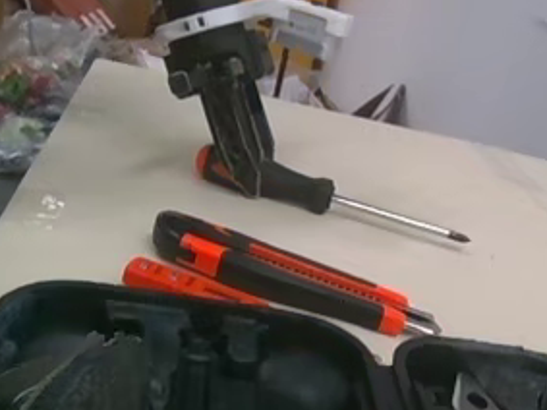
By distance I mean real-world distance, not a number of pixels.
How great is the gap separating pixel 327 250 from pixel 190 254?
0.093 meters

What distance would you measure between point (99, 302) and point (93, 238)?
0.354ft

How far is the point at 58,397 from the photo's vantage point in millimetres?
73

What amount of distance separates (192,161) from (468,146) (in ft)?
1.047

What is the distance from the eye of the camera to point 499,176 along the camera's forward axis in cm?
66.1

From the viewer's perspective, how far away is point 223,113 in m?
0.471

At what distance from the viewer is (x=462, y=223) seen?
530 millimetres

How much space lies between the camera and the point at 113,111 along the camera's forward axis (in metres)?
0.581

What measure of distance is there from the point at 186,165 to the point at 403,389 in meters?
0.278

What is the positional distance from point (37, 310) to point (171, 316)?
0.156 feet

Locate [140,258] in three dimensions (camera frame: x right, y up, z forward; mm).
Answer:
(-61, -25, 363)

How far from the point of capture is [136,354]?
0.100 metres

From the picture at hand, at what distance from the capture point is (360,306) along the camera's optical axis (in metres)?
0.362

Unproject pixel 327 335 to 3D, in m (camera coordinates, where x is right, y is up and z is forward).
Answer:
(0.021, -0.051, 0.296)

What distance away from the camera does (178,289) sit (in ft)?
1.142

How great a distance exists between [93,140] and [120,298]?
24.1 cm

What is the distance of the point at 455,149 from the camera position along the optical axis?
2.320ft

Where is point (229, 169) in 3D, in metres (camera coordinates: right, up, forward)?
(-0.027, 0.022, 0.484)
